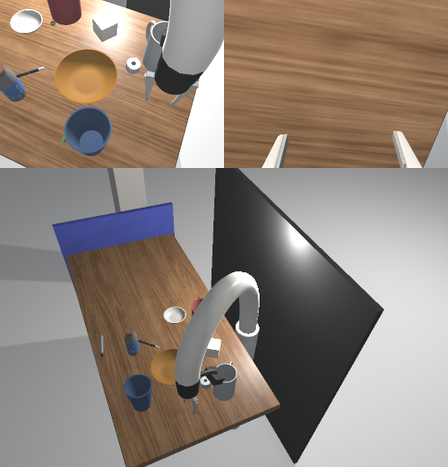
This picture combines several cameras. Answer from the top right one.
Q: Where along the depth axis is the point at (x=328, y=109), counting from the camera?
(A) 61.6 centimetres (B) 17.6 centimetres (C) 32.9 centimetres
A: B
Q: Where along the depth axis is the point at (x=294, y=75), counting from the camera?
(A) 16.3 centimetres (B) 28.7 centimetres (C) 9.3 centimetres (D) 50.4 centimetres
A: A
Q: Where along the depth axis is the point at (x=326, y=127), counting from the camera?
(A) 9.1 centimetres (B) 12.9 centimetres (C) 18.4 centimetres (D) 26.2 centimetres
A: C
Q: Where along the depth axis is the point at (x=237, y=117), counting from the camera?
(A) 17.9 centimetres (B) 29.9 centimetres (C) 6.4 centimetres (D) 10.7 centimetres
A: A
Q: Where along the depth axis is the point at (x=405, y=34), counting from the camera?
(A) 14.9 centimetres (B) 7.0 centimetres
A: A
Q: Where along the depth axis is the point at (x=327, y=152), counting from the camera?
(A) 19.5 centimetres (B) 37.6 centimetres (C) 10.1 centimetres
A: A
